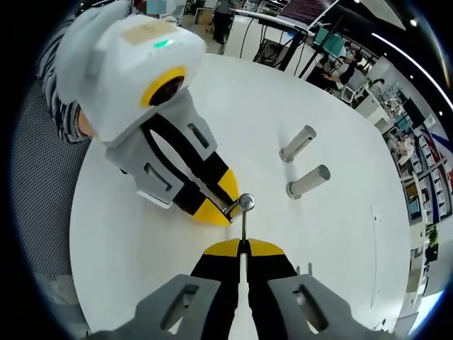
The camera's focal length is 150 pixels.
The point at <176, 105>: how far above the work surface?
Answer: Its height is 3.3 in.
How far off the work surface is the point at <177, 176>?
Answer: Its height is 2.2 in.
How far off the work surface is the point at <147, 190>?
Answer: It's 2.4 in up.
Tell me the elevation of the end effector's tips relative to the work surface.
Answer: The tips are 1.2 in up.
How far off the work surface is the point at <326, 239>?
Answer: It's 0.0 in up.
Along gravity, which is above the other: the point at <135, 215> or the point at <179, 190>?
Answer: It's the point at <179, 190>.
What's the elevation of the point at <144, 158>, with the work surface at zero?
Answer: It's 2.8 in up.
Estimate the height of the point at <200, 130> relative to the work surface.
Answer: It's 2.6 in up.
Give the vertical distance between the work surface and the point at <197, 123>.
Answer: Its height is 2.7 in.
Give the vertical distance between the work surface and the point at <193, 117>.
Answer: It's 2.8 in up.
